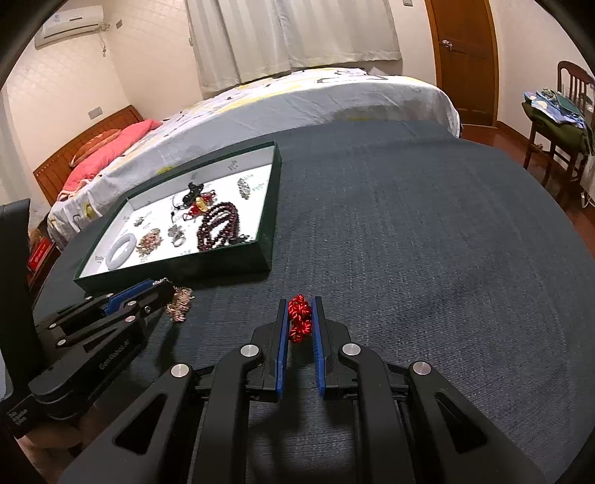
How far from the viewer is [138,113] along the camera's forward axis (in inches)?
62.47

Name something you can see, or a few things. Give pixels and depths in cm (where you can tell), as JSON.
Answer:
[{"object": "tray", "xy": [208, 266], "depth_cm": 18.3}, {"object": "red knotted cord ornament", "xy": [299, 318]}, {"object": "round dark table", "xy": [428, 242], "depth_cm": 17.1}]

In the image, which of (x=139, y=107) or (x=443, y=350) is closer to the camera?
(x=443, y=350)

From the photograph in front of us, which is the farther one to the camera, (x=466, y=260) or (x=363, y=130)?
(x=363, y=130)

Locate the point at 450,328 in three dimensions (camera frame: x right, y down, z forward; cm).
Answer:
(9.8, 5.1, 12.0)

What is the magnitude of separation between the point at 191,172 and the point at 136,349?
1.040 ft

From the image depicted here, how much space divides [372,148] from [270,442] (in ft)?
1.162

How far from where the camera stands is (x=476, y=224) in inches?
6.63

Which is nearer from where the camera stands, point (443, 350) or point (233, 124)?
point (443, 350)

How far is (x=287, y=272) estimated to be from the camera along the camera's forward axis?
0.606ft

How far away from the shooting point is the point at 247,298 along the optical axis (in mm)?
176

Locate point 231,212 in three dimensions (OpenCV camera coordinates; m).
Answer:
(-0.078, -0.042, 0.245)

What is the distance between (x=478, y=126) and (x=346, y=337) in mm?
2666

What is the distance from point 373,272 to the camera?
0.542ft

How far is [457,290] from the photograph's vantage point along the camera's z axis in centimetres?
13.6

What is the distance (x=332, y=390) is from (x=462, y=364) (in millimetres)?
101

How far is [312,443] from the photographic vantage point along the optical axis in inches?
3.74

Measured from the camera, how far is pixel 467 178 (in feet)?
0.701
